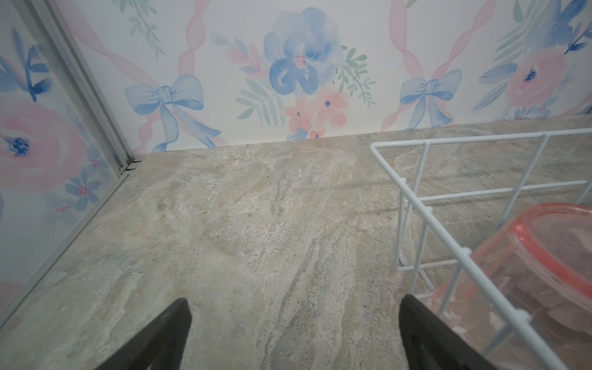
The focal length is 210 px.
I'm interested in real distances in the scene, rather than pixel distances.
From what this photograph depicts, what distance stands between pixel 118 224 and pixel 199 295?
0.172 m

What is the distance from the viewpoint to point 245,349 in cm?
16.5

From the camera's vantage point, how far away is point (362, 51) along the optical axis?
41.4cm

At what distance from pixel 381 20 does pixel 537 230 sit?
42.5cm

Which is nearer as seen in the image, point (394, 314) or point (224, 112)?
point (394, 314)

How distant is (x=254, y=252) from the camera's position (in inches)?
9.26

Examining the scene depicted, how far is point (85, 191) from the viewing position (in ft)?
1.182

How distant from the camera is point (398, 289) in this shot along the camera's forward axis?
0.198 metres

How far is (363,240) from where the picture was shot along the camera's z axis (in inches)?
9.55

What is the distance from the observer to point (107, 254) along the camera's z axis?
241 millimetres

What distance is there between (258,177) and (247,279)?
0.577 feet

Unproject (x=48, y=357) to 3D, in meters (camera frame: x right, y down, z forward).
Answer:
(-0.195, 0.126, 0.166)

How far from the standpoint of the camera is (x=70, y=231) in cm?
32.6

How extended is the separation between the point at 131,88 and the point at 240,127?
206 millimetres

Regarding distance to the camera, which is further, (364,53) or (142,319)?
(364,53)

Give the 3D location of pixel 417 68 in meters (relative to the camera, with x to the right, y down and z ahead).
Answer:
(0.271, -0.244, 0.446)

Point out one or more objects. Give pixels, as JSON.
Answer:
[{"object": "wire", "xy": [446, 236]}]

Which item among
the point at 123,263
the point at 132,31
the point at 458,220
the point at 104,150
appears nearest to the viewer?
the point at 123,263
